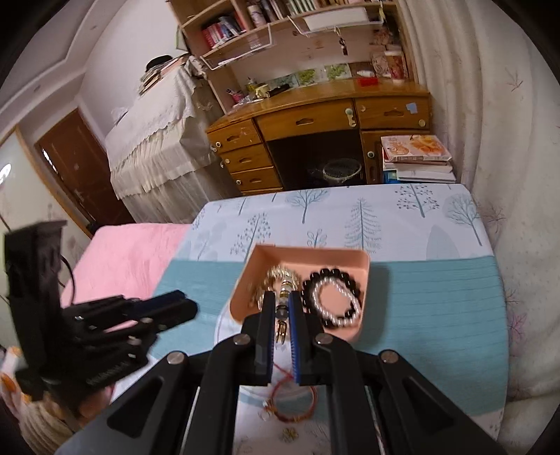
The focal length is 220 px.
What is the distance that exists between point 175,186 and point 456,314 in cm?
167.6

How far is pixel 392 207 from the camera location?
0.351 m

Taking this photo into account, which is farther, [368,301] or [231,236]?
[231,236]

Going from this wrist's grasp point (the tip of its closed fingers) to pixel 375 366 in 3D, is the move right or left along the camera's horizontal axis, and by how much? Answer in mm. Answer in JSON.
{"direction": "right", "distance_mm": 34}

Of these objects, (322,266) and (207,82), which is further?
(207,82)

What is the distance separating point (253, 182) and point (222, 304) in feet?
3.560

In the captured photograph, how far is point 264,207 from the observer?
48.0 centimetres

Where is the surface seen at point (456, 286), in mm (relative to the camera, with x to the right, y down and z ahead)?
(245, 63, 220)

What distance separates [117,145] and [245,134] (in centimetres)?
152.7

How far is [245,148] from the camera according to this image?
44.33 inches

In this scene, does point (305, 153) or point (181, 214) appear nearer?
point (305, 153)

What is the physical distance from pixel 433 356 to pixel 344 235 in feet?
0.786

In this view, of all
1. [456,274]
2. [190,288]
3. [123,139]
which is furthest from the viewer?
[123,139]

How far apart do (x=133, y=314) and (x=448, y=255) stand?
1.309 feet

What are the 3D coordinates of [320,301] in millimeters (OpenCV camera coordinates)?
(56, 85, 288)

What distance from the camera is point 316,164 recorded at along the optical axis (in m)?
1.347

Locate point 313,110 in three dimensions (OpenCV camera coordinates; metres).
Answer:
(0.147, -0.592, 0.832)

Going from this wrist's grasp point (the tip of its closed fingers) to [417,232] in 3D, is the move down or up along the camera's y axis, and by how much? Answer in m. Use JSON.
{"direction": "up", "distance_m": 0.051}

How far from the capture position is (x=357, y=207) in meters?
0.383

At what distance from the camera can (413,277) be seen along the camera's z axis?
0.258m

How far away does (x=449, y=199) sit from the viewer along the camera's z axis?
30.9 cm

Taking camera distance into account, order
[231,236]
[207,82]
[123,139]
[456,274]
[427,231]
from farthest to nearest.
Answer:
[123,139] > [207,82] > [231,236] > [427,231] > [456,274]

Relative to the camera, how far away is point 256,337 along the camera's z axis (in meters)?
0.084

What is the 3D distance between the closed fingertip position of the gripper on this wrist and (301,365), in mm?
61

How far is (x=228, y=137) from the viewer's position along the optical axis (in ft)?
3.570

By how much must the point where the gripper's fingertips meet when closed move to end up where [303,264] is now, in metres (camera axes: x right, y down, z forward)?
(0.035, 0.001, 0.207)

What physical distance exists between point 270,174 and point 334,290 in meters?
1.056
